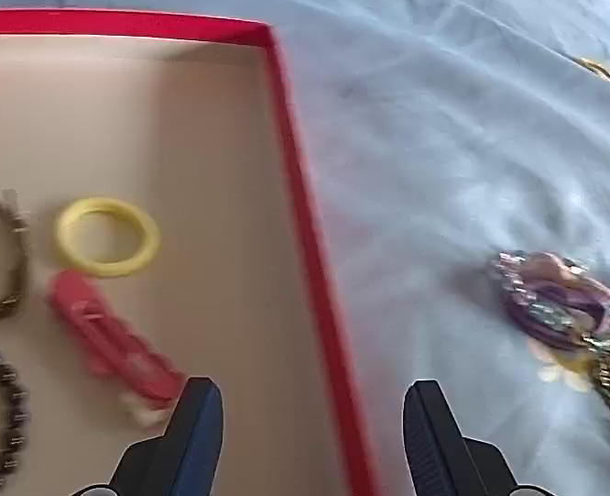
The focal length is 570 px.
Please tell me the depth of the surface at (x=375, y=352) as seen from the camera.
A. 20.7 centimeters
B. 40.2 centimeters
A

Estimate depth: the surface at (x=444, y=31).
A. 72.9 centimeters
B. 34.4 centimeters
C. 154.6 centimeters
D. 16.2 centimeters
B

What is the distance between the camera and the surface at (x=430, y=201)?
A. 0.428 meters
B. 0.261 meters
B

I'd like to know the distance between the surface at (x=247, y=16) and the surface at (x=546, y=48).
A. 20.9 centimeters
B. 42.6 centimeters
A

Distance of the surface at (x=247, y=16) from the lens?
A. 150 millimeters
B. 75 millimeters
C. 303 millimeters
C

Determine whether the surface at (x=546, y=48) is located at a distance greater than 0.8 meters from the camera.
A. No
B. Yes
A

